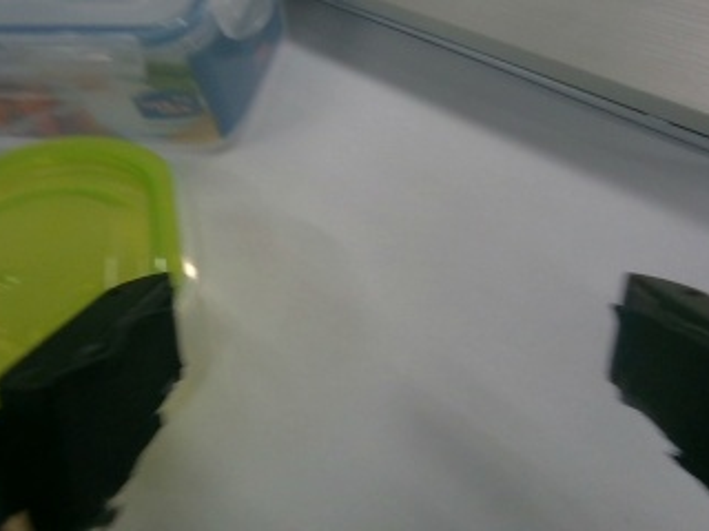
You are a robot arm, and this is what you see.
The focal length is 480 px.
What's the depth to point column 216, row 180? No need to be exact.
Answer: 23 centimeters
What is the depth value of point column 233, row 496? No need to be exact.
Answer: 15 centimeters
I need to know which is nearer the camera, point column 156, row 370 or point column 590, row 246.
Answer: Point column 156, row 370
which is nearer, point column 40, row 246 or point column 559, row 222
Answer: Point column 40, row 246
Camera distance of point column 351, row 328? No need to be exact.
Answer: 18 centimeters
